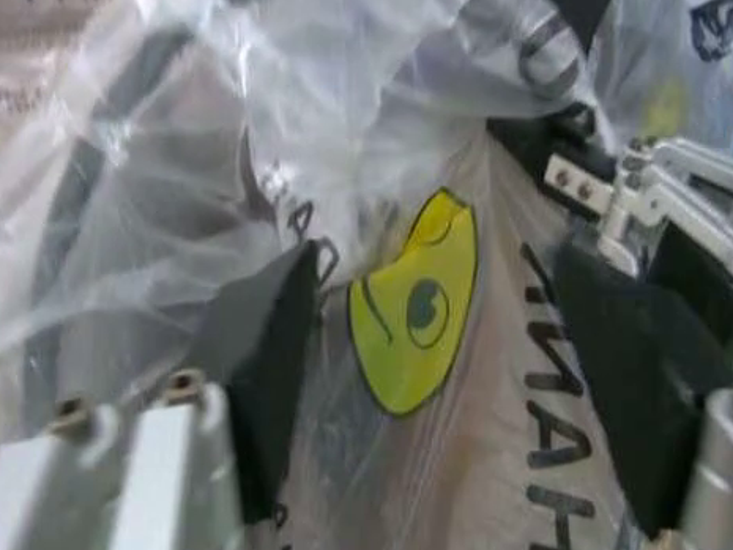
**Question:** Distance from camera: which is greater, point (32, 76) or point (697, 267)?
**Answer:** point (32, 76)

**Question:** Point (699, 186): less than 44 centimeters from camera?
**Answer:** yes

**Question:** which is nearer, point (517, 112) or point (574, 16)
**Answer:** point (517, 112)

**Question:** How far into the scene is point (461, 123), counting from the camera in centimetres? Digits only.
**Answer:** 21.7

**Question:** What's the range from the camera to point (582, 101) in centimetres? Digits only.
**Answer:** 21.2

